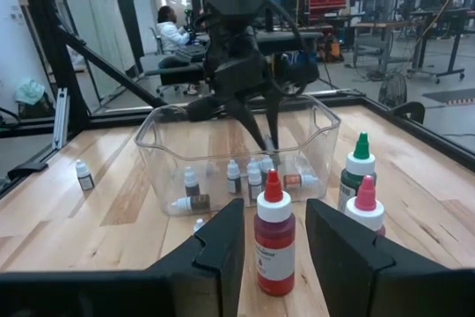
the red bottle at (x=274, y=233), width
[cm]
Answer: Close to 3.3 cm.
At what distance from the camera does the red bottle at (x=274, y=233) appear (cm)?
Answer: Estimated at 22.5 cm.
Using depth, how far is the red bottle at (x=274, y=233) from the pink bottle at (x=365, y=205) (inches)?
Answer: Close to 2.8 in.
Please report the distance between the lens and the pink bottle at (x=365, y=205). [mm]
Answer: The depth is 207 mm.
